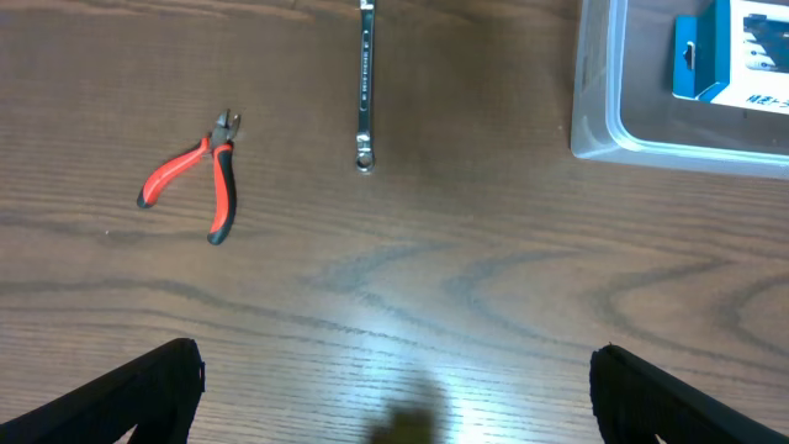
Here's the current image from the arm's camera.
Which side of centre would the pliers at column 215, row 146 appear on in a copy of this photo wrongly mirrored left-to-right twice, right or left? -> Left
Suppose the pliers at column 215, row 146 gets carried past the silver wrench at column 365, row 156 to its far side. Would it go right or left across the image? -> Right
